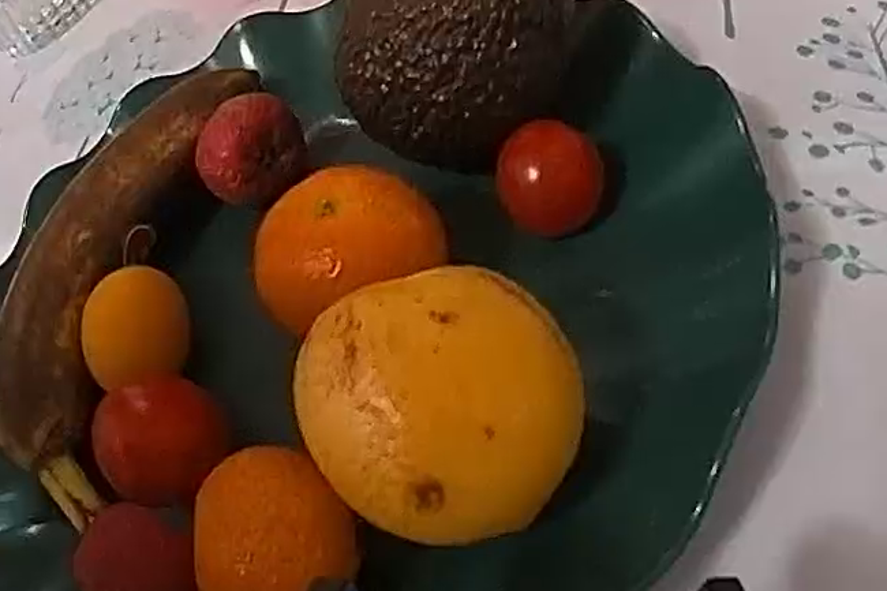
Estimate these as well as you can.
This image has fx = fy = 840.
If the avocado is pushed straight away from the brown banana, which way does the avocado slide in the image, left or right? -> right
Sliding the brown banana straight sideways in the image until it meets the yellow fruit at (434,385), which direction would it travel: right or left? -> right
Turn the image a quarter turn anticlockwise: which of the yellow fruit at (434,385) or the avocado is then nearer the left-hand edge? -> the avocado
